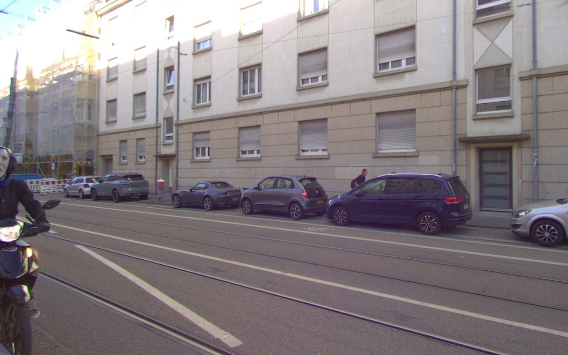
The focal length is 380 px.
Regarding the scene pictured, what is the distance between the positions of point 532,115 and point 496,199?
9.87 ft

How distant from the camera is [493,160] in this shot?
42.9 feet

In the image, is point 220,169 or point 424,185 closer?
point 424,185

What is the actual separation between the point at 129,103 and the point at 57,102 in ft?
28.8

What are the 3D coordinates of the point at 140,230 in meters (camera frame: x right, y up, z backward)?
(-3.82, -1.38, -10.30)

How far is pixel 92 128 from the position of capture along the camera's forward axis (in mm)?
31990

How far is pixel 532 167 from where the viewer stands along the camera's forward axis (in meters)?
12.0

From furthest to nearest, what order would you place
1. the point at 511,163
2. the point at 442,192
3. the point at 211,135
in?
the point at 211,135 > the point at 511,163 > the point at 442,192

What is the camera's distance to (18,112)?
3890cm

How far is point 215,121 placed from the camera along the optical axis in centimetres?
2206

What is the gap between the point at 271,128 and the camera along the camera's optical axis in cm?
1920

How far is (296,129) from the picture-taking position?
59.6 ft

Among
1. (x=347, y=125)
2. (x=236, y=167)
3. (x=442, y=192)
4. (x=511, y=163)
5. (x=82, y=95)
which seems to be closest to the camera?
(x=442, y=192)

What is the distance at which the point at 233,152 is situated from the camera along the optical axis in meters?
21.1

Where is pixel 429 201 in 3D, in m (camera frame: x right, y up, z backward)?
(3.96, -0.62, -10.20)

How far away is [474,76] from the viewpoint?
42.8ft

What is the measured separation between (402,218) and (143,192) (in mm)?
16242

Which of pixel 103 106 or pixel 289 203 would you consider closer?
pixel 289 203

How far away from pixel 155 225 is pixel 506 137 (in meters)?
11.5

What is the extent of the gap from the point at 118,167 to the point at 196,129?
32.0 feet

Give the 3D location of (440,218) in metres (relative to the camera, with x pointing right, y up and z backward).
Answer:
(4.19, -1.08, -10.05)

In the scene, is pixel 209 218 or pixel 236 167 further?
pixel 236 167

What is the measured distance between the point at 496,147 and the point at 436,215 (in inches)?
194
